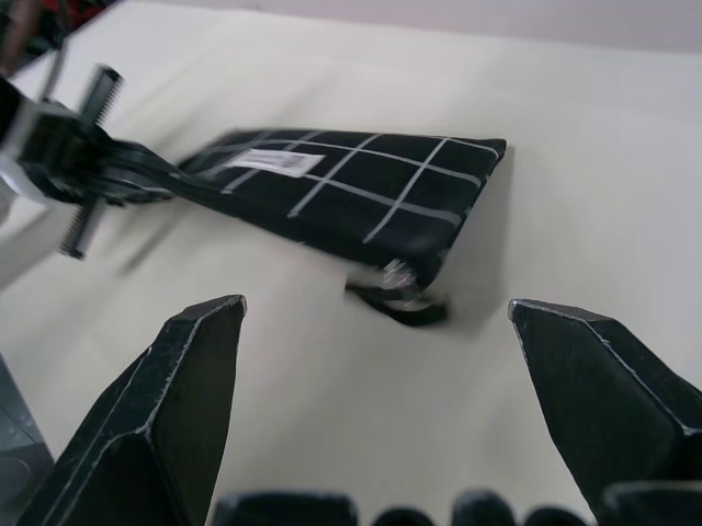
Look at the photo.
**Question:** Compared with the spot at pixel (313, 236), is the spot at pixel (89, 309) farther from the camera?
A) No
B) Yes
**Answer:** B

**Question:** Where along the depth axis is the spot at pixel (509, 185), counting from the camera?
A) 9.0 inches
B) 5.7 inches
**Answer:** A

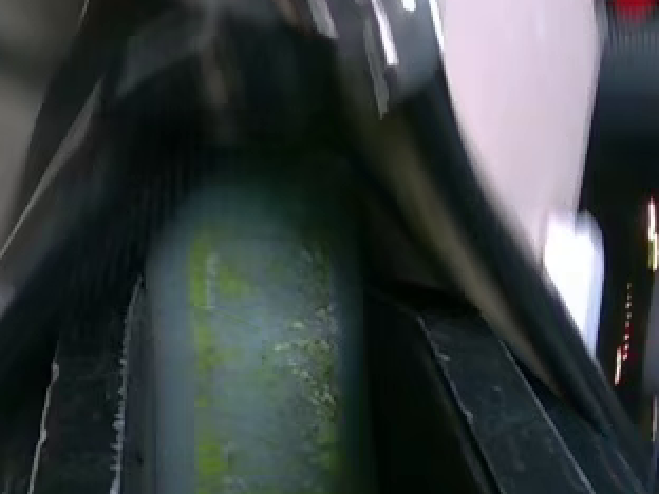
**Question:** Where along the depth axis is the spot at pixel (102, 245), counting from the camera?
A) 3.1 inches
B) 2.0 inches
**Answer:** A

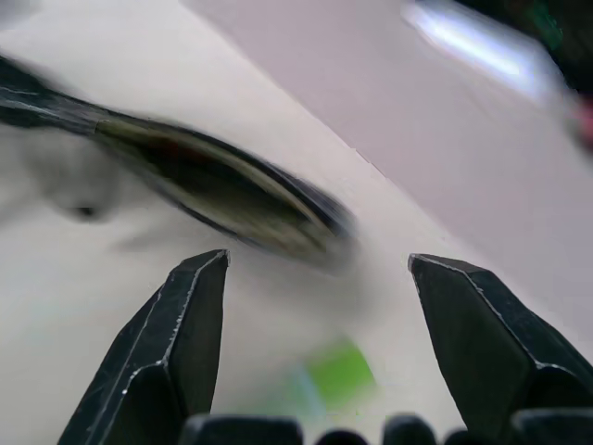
**Question:** Where along the depth axis is the spot at pixel (176, 322), counting from the camera?
A) 1.6 inches
B) 2.6 inches
**Answer:** B

